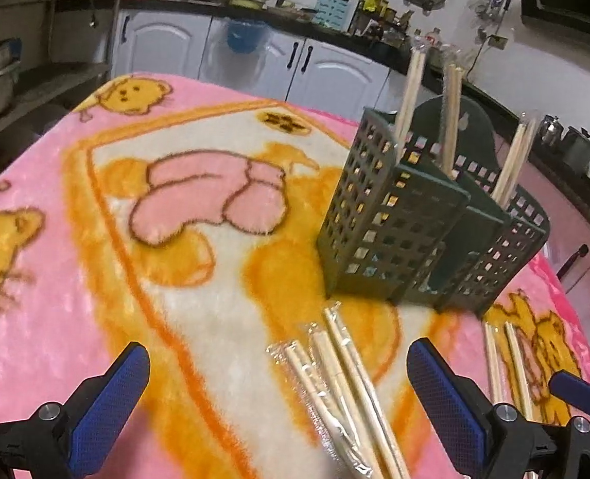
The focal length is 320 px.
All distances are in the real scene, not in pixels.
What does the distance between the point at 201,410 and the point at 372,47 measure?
179.0cm

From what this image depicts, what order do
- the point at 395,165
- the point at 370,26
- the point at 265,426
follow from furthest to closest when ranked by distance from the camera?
the point at 370,26 > the point at 395,165 > the point at 265,426

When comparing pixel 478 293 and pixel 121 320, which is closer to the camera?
pixel 121 320

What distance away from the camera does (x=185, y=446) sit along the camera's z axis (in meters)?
0.120

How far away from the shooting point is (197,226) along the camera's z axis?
24.1 cm

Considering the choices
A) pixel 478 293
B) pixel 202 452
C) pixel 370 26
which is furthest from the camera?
pixel 370 26

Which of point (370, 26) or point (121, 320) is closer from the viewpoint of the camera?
point (121, 320)

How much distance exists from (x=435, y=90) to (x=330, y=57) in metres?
0.520

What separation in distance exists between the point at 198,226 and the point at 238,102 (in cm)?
36.0

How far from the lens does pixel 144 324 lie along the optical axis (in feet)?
0.534

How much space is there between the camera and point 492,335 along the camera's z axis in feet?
0.825

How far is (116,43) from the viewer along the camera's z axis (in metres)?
1.049

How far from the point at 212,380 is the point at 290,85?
1396 millimetres

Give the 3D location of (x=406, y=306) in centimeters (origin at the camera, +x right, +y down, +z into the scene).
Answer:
(9.2, 5.3, 24.5)

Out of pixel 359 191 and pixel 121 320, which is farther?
pixel 359 191

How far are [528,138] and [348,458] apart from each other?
31.0cm

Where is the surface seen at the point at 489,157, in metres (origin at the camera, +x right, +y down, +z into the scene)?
(0.179, -0.077, 0.245)

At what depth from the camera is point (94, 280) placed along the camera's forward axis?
0.563ft

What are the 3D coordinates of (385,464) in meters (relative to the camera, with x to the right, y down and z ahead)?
(0.053, 0.124, 0.139)

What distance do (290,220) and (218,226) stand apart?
6.8 centimetres

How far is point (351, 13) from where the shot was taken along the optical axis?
1.512 metres

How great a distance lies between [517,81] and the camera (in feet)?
3.669

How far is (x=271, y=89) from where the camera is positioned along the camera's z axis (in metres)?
1.322
